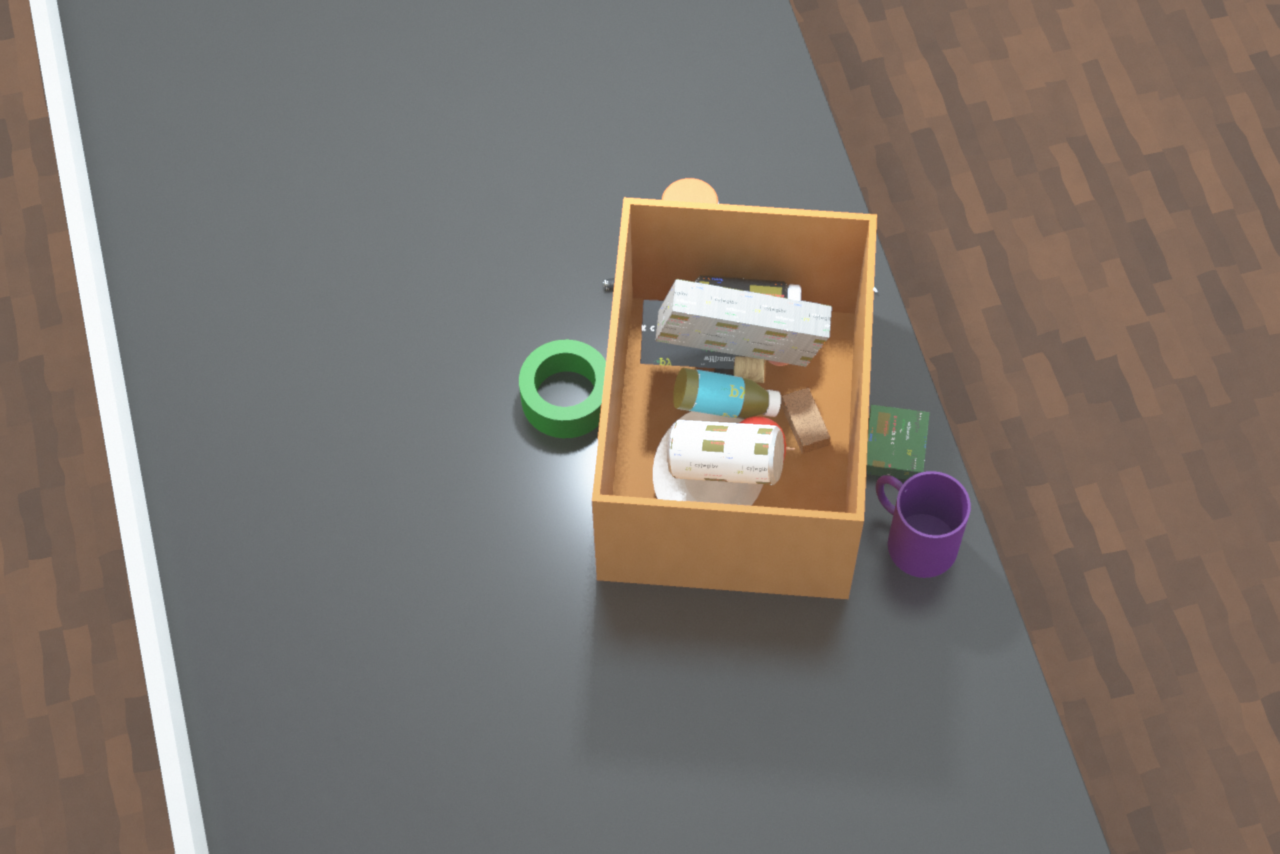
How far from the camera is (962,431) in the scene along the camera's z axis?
11.183 ft

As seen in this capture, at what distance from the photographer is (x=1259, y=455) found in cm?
338.4

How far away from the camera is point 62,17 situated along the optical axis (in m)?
2.961

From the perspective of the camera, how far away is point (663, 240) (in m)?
2.614

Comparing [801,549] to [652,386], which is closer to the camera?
[801,549]

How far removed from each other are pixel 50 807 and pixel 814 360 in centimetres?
132.9

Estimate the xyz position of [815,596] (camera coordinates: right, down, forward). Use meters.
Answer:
(0.208, 0.201, 2.552)

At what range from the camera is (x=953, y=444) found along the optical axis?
2645mm

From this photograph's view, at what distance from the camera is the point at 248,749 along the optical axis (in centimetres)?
247.2

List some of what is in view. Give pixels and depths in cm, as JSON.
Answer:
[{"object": "cylinder", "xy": [750, 368], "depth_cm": 251.5}, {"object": "mug", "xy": [925, 522], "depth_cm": 259.2}]

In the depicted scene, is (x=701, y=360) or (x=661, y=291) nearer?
(x=701, y=360)

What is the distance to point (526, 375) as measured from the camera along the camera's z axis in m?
2.640

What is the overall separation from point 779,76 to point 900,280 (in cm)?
71.7

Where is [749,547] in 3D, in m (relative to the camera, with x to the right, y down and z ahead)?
(0.124, 0.137, 2.444)

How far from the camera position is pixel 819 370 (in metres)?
2.691

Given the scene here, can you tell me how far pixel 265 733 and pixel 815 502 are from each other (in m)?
0.707

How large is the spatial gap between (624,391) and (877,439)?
1.050 feet

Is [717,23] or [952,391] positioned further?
[952,391]
